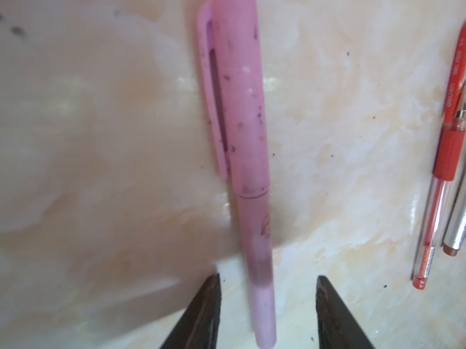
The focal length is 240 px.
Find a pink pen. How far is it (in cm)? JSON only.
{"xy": [228, 17], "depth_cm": 6.4}
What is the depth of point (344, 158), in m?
0.111
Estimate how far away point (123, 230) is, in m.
0.076
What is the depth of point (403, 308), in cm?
19.0
